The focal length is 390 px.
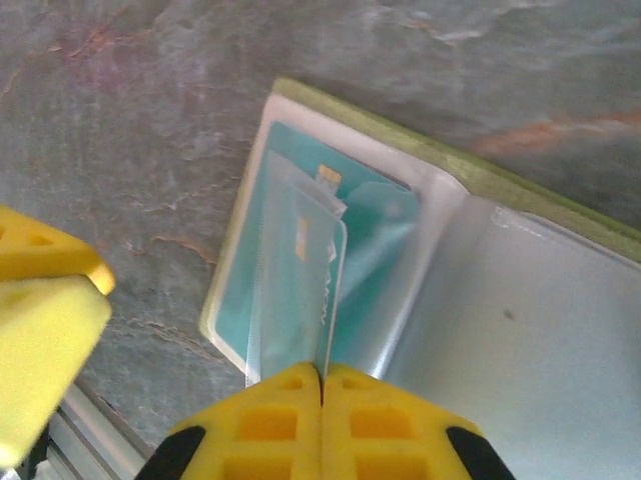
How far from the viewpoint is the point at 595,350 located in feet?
0.27

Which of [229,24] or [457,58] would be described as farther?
[229,24]

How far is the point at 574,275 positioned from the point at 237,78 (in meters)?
0.12

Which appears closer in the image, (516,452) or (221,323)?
(516,452)

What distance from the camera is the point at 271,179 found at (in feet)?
0.42

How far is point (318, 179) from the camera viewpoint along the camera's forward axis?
0.12m

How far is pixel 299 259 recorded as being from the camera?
110 millimetres

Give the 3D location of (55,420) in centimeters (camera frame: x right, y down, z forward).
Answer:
(-17.6, 12.0, 25.4)

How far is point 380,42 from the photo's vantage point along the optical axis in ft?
0.36

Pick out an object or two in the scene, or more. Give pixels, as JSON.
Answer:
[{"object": "clear pocket leaf", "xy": [290, 300]}]

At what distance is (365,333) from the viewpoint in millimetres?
111

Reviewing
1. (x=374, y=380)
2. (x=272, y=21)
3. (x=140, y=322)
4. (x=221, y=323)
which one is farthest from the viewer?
(x=140, y=322)

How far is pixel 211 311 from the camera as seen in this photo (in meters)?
0.16

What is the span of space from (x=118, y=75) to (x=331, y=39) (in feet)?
0.38

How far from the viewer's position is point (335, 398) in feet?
0.24

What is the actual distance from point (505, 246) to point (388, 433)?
50 millimetres

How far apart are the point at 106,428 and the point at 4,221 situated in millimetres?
162

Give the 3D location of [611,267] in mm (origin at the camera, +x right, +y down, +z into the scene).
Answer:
(61, 7, 83)
